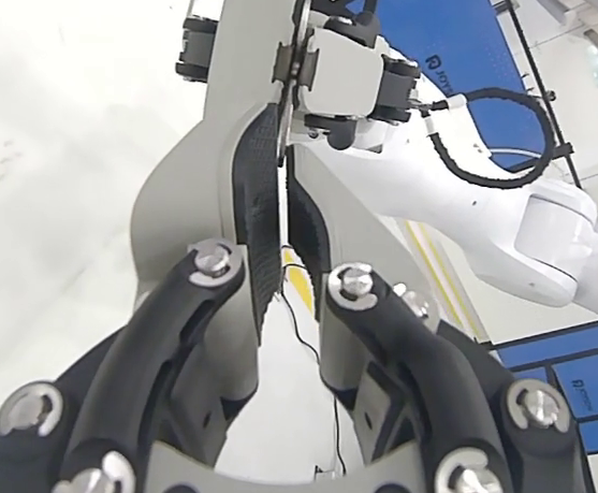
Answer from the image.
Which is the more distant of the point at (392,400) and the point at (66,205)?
The point at (66,205).

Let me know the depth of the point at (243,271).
Approx. 0.096m.

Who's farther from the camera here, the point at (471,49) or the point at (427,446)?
The point at (471,49).

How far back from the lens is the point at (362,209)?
Approx. 0.113m.

